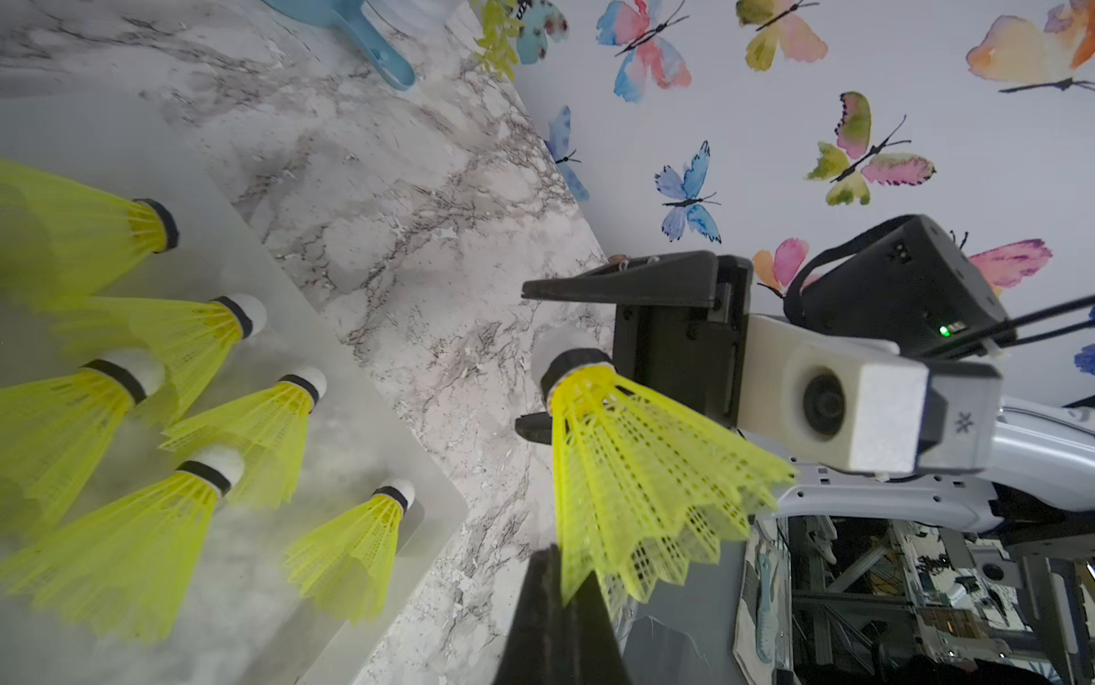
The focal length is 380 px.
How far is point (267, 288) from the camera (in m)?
0.265
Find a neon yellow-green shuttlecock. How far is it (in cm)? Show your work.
Position in the image: (340, 562)
Edge pixels: (310, 532), (394, 555)
Apparent size = √((394 − 310)² + (555 − 532)²) = 87 px
True size ≈ 4.9 cm
Distance = focal length × true size ÷ apparent size = 380 × 4.9 ÷ 87 = 21.4 cm
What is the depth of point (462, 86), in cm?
48.8
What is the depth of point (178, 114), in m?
0.255
